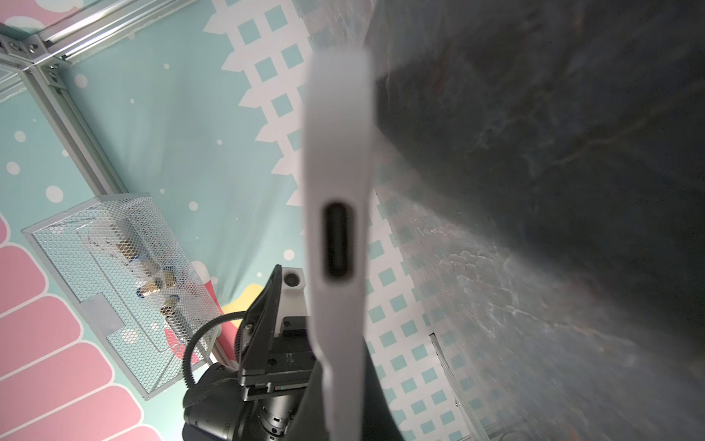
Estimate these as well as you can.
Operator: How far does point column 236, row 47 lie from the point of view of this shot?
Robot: 41.3 cm
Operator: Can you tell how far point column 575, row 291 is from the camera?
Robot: 6.9 cm
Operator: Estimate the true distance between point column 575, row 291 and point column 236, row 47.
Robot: 50.9 cm
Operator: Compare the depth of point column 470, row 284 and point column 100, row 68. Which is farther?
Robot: Point column 100, row 68
